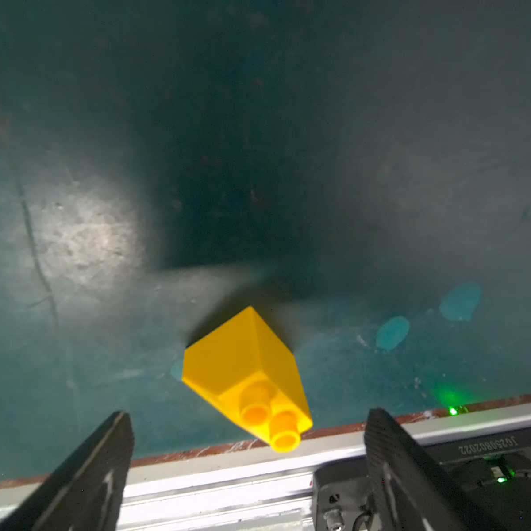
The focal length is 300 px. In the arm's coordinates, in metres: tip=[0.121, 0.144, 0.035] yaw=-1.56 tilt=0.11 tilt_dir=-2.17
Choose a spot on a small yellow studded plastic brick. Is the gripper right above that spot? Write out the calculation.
Small yellow studded plastic brick: pixel (240, 369)
Spot straight below the gripper: (244, 431)
Offset right in the image ≈ -0.001 m
Offset up in the image ≈ 0.018 m
Image right, in the arm's axes = (cos(yaw), sin(yaw)) = (cos(-1.56), sin(-1.56)) = (0.011, -1.000)
Image up, in the arm's axes = (-sin(yaw), cos(yaw)) = (1.000, 0.011)
Move = offset right × image right + offset up × image up = -0.001 × (0.011, -1.000) + 0.018 × (1.000, 0.011) = (0.018, 0.001) m
Target = tip + move = (0.121, 0.144) + (0.018, 0.001) = (0.139, 0.145) m
Distance to move = √(0.018² + 0.001²) = 0.018 m
Lined up (within 0.02 m)? 0.018 < 0.02, so yes
